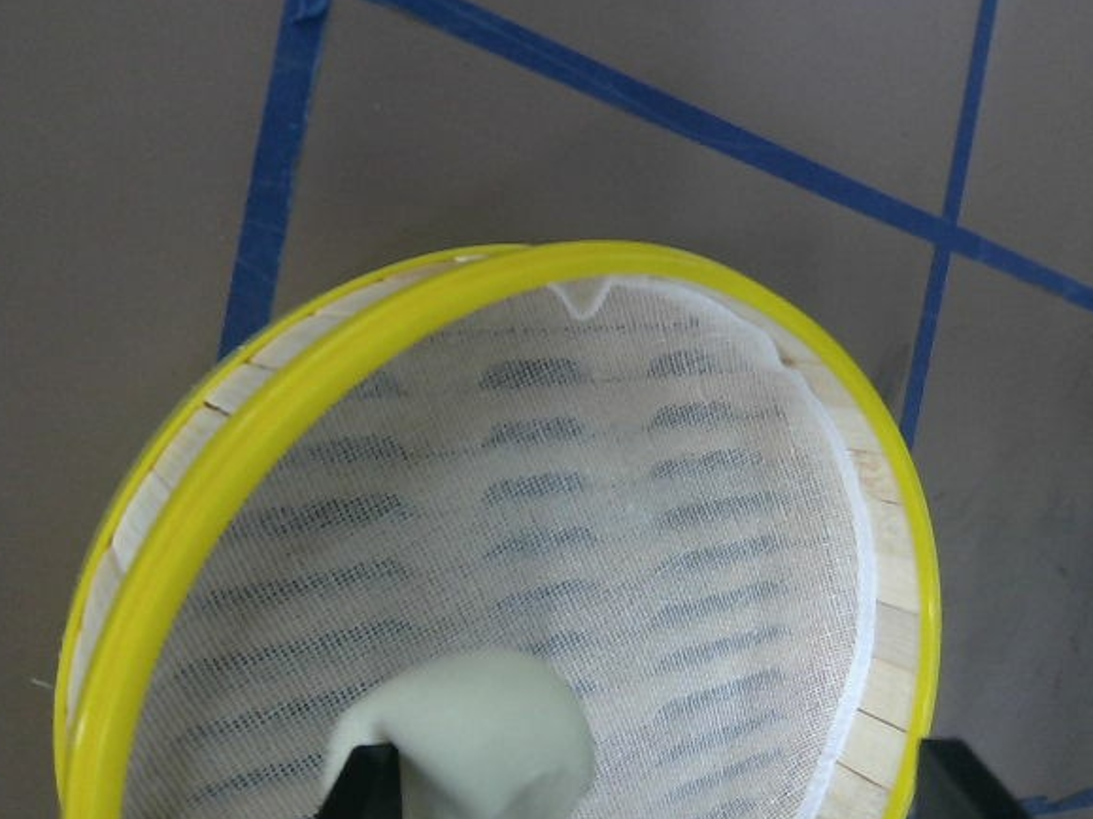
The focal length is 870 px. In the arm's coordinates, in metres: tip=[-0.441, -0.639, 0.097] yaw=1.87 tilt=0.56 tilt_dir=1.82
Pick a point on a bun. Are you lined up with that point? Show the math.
Bun: at (474, 759)
Where the gripper would land: (551, 694)
Offset right in the picture ≈ -0.025 m
Offset up in the picture ≈ -0.003 m
Picture right, in the arm's axes = (cos(yaw), sin(yaw)) = (cos(1.87), sin(1.87)) = (-0.295, 0.956)
Picture up, in the arm's axes = (-sin(yaw), cos(yaw)) = (-0.956, -0.295)
Move = offset right × picture right + offset up × picture up = -0.025 × (-0.295, 0.956) + (-0.003) × (-0.956, -0.295) = (0.010, -0.023) m
New position = tip + move = (-0.441, -0.639) + (0.010, -0.023) = (-0.431, -0.662) m
Distance to move = √(0.010² + (-0.023)²) = 0.025 m
Lined up (within 0.02 m)? 0.025 ≥ 0.02, so no
